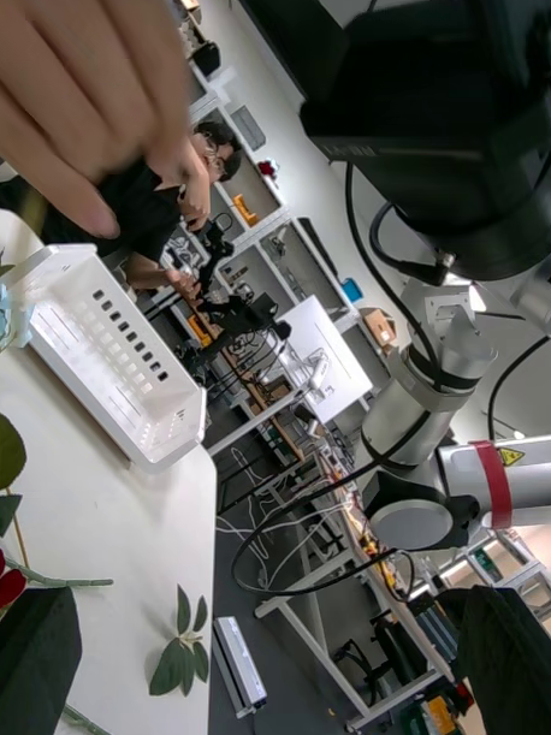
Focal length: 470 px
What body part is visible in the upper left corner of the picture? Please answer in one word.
Hand
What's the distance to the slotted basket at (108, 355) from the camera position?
0.92 m.
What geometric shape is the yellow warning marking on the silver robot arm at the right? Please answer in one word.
Triangle
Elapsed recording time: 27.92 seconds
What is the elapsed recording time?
The elapsed recording time is 27.92 seconds.
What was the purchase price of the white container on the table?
The price of the container cannot be determined from the photo.
